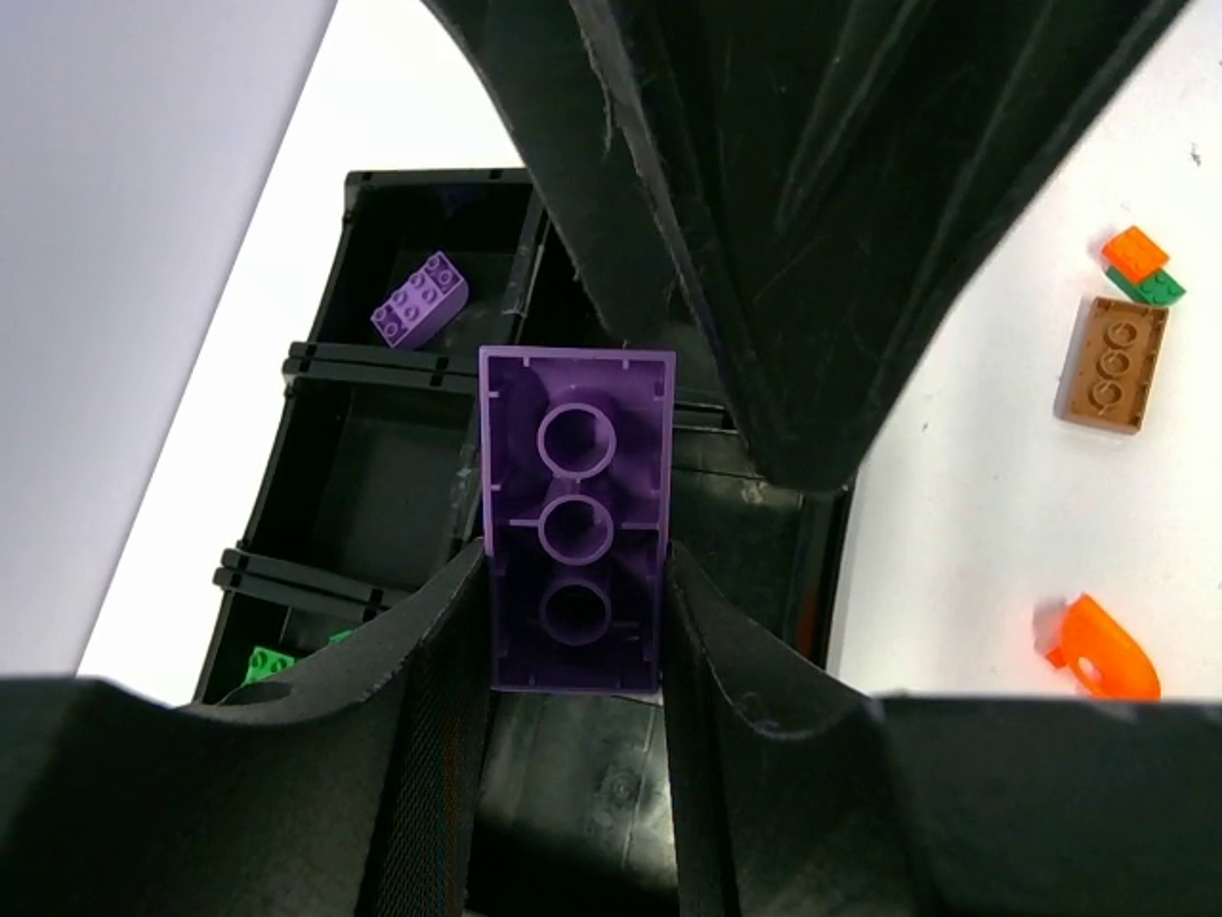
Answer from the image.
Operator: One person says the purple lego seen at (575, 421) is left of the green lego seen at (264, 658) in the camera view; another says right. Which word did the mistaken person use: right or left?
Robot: left
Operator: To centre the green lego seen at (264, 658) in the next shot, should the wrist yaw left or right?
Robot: left
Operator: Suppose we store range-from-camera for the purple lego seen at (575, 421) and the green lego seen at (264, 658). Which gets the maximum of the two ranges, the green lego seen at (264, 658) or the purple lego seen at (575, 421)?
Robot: the green lego
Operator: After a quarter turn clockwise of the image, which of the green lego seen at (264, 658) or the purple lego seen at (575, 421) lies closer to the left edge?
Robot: the green lego
